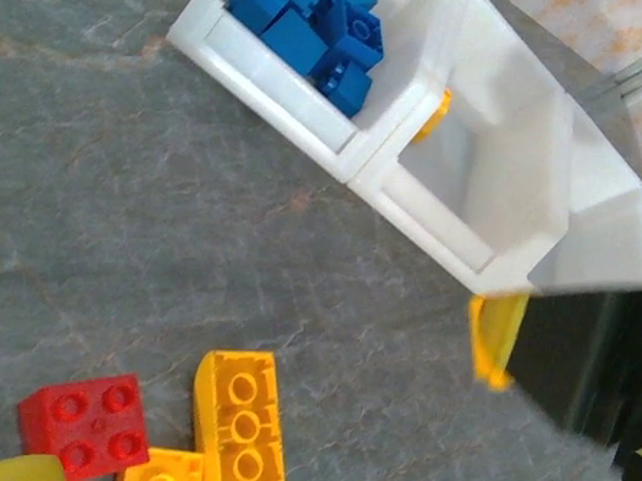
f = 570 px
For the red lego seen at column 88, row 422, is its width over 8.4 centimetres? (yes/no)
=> no
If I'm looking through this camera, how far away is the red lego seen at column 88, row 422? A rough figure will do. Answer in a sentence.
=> In this image, the depth of the red lego seen at column 88, row 422 is roughly 19 centimetres.
